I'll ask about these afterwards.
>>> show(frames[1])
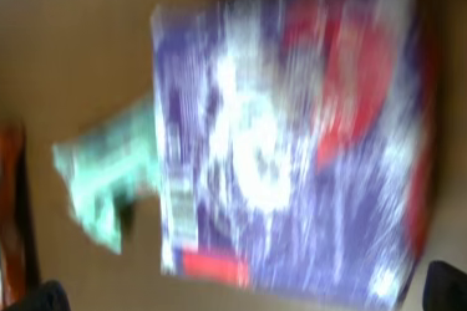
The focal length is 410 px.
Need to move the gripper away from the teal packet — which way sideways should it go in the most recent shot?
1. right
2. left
1
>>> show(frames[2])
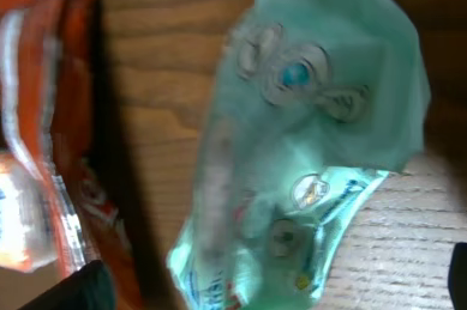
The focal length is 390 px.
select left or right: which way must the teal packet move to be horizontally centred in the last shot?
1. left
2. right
1
